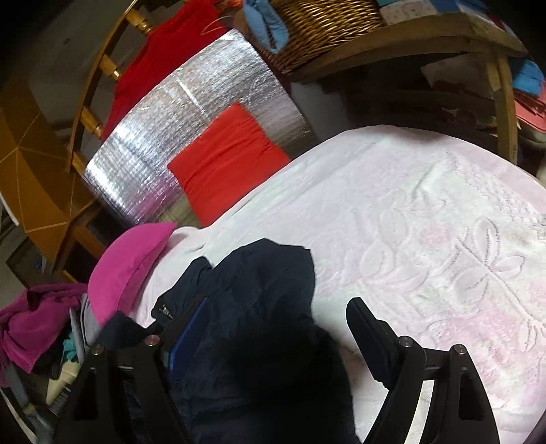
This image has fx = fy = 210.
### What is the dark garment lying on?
The pale bedspread

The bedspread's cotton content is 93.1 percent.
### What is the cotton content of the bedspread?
93.1 percent

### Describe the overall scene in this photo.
The photo shows a bed seen at a tilt, with a pale patterned cover and a dark garment lying on it. Colourful cushions and a shiny silver panel are at the far side, and a wooden shelf or table with a woven basket on it stands behind. The dark fingers of a gripper reach in from the bottom edge.

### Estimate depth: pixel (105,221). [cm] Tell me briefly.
Maybe 76.9 cm.

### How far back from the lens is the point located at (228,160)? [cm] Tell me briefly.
67.9 cm or so.

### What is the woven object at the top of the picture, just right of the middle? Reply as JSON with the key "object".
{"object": "wicker basket"}

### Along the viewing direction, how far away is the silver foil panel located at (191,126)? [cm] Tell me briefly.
Estimated at 71.5 cm.

